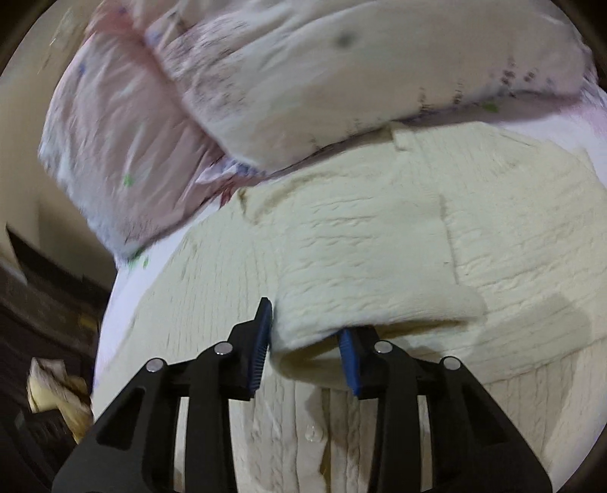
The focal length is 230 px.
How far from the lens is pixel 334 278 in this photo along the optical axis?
0.106m

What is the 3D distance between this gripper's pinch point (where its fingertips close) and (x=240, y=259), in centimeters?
10.6

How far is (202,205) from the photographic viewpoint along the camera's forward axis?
32.8 cm

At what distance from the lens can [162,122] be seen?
0.228m

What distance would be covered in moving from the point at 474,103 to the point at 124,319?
626mm

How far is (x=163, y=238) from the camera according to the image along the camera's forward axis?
1.180ft

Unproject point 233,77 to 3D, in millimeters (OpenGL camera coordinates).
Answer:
(-63, 154, -161)

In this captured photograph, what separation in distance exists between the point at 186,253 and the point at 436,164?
29.3 cm

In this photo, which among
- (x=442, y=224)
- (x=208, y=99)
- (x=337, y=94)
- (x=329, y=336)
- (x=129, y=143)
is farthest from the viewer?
(x=129, y=143)

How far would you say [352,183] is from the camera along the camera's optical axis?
0.184m

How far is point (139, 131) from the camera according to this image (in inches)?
8.63

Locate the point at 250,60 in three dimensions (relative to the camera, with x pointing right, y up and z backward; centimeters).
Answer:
(-4.4, 15.9, -14.5)

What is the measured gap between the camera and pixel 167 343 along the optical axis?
0.216 metres

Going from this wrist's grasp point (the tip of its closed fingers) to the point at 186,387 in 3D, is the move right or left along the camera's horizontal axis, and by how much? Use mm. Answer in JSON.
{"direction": "left", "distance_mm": 40}

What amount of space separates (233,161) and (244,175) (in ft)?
0.075

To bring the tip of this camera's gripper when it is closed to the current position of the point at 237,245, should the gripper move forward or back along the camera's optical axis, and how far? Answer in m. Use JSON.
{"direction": "forward", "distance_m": 0.096}

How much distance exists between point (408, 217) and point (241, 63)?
18.6 cm

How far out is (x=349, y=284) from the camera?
0.102m

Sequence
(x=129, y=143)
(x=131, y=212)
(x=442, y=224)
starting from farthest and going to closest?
(x=131, y=212) → (x=129, y=143) → (x=442, y=224)

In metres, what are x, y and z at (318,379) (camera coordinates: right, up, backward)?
(0.008, -0.067, -0.104)

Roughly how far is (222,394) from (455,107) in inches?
11.06

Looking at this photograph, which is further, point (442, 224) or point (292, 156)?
point (292, 156)

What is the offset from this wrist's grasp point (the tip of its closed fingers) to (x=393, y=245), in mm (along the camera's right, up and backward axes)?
(53, 38, 0)

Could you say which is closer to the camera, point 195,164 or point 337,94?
point 337,94

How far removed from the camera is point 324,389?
11.5cm

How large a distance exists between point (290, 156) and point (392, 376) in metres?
0.230

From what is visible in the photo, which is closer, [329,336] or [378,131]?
[329,336]
